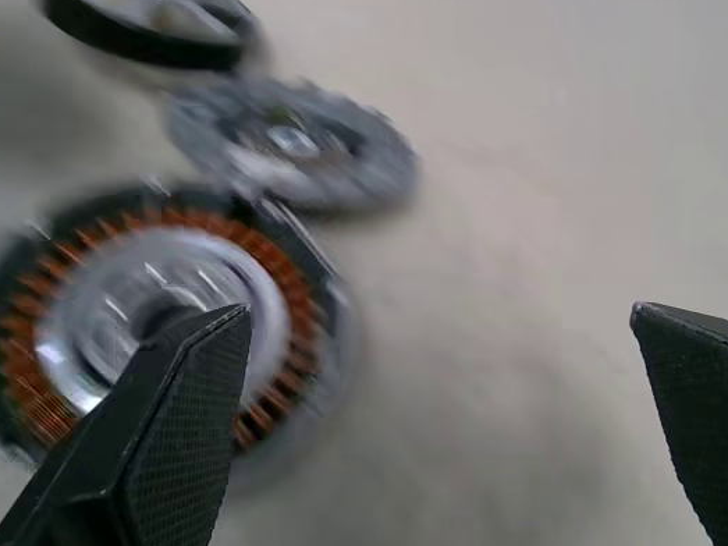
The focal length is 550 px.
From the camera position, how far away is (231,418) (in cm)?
9.2

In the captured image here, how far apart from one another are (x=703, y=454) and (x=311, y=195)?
13.6cm

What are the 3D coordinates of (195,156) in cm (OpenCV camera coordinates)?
(-5.7, -4.0, 18.8)

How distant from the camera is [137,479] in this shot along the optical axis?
0.06 meters

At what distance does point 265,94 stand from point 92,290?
0.11m

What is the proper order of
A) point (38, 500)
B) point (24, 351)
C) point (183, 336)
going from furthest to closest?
point (24, 351) → point (183, 336) → point (38, 500)

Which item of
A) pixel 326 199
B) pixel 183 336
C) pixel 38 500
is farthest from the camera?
pixel 326 199

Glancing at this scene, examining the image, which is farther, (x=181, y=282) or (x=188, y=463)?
(x=181, y=282)

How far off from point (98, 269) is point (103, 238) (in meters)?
0.01

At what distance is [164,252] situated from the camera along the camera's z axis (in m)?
0.16

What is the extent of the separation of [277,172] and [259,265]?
3.8cm

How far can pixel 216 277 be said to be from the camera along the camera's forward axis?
15.4 centimetres

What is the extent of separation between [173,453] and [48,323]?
0.295 ft

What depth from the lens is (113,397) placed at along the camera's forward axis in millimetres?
67

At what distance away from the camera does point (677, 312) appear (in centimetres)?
9.0

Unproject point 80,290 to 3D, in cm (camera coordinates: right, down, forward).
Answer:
(-7.4, 0.5, 14.5)

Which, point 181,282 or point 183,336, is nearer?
point 183,336

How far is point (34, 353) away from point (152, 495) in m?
0.09

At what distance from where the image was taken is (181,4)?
0.23m

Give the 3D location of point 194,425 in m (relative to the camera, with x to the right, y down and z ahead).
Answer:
(-0.023, 0.020, 0.075)

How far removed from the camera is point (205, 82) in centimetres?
21.9

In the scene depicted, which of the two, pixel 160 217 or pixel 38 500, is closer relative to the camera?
pixel 38 500

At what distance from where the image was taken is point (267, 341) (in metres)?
0.15
